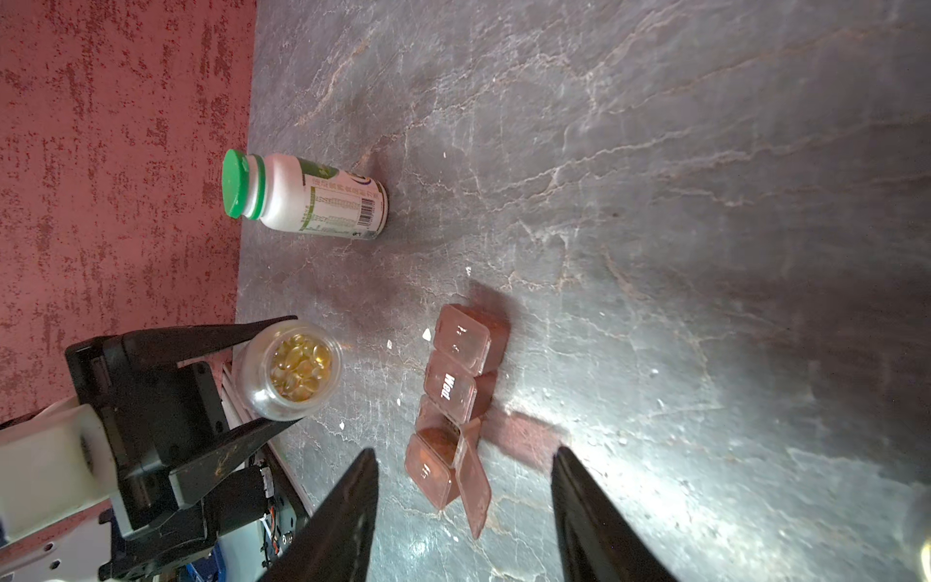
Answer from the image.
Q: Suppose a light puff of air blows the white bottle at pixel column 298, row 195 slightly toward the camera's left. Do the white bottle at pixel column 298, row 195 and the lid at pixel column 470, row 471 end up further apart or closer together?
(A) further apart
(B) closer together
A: (A) further apart
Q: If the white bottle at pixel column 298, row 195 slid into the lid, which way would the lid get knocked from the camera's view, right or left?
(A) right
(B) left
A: (A) right
